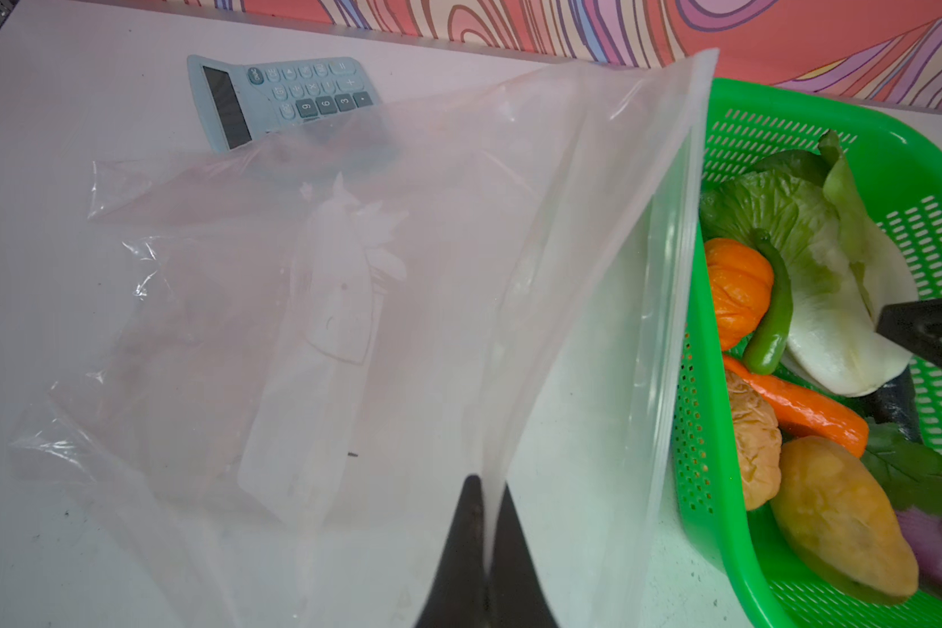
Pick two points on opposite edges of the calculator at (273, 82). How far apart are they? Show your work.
Physical size ~ 14.5 cm
Edges: (196, 107), (352, 58)
Size in the image = sqrt((352 - 196)**2 + (107 - 58)**2) = 164 px
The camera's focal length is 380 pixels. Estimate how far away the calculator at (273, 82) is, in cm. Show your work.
Depth = focal length * physical size / size in the image = 380 * 14.5 / 164 = 33.6 cm
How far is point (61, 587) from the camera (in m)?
0.214
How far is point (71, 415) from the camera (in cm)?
24.5
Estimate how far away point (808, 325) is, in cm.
29.1
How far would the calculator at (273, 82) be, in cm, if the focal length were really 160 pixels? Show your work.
Depth = focal length * physical size / size in the image = 160 * 14.5 / 164 = 14.1 cm
